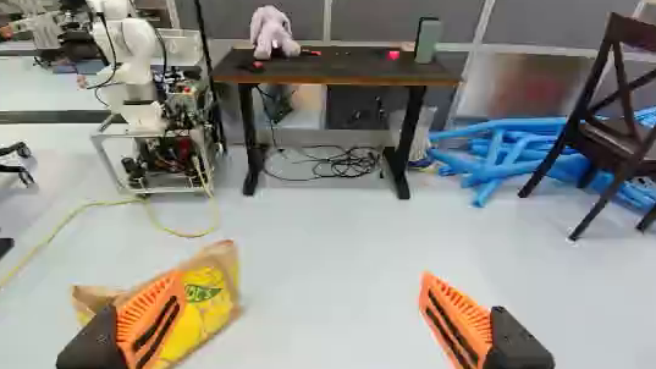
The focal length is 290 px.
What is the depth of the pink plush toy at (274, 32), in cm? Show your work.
Physical size ≈ 20.7 cm
Endpoints: (271, 7), (276, 48)
Size in the image = √((276 − 271)² + (48 − 7)²) = 41 px
Depth = focal length × physical size / size in the image = 290 × 20.7 / 41 = 146.4 cm
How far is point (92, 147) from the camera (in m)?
2.09
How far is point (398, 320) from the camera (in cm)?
109.7
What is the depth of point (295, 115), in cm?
197.9
